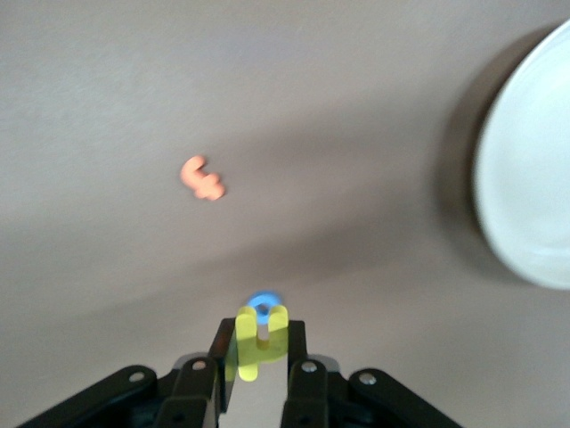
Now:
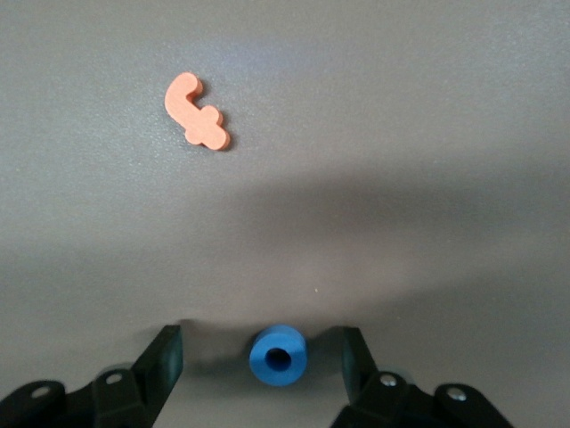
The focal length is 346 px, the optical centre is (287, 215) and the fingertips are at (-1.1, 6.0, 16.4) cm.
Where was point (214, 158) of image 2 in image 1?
[214, 203]
